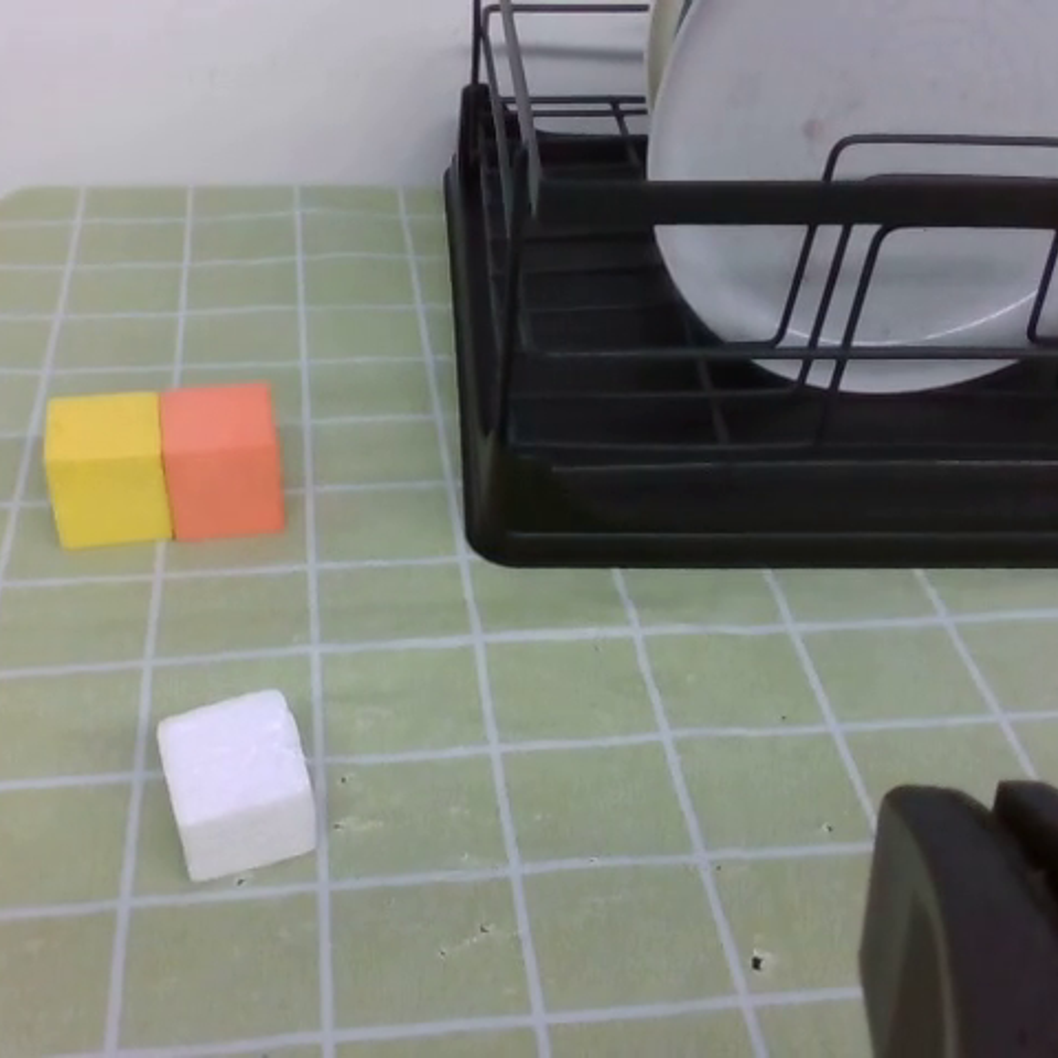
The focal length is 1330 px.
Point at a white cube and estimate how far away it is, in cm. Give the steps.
Location: (236, 781)
Endpoints: (218, 703), (259, 867)
Size in the image = sqrt((259 - 218)^2 + (867 - 703)^2) = 169 px
Real size ≈ 4.5 cm
Distance from the camera = focal length * real size / size in the image = 1330 * 4.5 / 169 = 35.4 cm
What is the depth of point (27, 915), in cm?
34.6
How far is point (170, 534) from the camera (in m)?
0.46
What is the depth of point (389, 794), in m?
0.38
